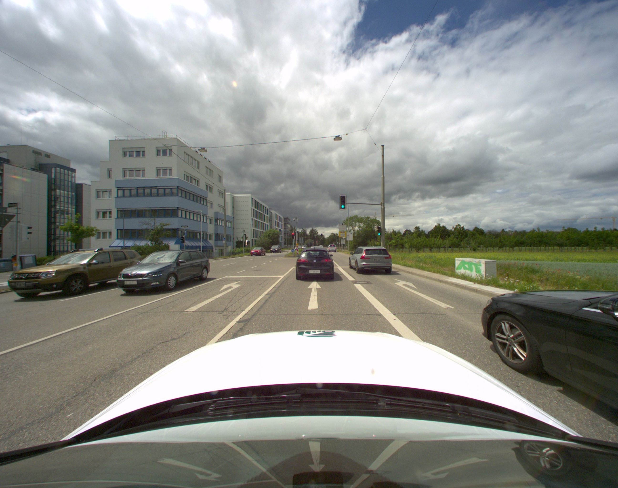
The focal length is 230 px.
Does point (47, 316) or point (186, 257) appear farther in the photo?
point (186, 257)

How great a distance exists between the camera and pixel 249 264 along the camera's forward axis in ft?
65.4

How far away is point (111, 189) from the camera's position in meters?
41.5

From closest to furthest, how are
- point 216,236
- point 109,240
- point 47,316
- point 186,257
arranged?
point 47,316 → point 186,257 → point 109,240 → point 216,236

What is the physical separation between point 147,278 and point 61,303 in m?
2.14

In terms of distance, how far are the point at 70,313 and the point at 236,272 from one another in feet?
27.1

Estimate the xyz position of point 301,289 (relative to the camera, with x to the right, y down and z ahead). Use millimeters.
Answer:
(-402, 1602, 7932)

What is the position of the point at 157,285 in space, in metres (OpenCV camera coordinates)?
(-5.60, 1.51, 8.32)

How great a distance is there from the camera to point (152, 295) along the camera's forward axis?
755 cm

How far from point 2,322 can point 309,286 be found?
7622mm

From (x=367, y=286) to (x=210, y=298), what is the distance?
5.26 metres

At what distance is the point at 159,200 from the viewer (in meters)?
40.1

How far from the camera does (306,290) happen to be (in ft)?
26.2

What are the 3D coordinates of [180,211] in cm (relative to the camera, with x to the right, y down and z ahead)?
(-2361, -550, 4116)

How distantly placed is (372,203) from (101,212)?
158ft

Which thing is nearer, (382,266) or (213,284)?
(213,284)

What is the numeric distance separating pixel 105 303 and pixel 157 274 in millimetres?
1910

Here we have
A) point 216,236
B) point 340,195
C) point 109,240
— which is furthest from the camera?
point 216,236

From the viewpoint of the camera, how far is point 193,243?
4347cm

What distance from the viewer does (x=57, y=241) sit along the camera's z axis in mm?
48562

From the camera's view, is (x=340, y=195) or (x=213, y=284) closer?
(x=213, y=284)

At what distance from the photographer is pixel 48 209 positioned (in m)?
48.3

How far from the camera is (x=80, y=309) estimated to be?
234 inches
